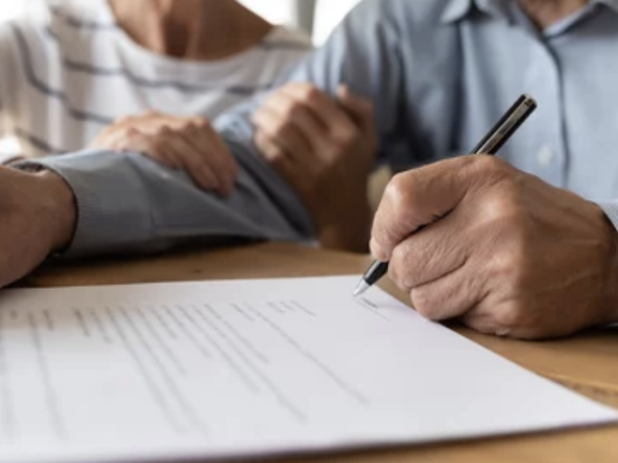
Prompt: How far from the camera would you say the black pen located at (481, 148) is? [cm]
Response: Looking through the camera, the black pen located at (481, 148) is about 66.2cm away.

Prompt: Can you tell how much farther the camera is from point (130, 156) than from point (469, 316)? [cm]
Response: Compared with point (469, 316), point (130, 156) is farther from the lens by 16.2cm.

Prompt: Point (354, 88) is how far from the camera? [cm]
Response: Point (354, 88) lies at roughly 98.9cm from the camera.

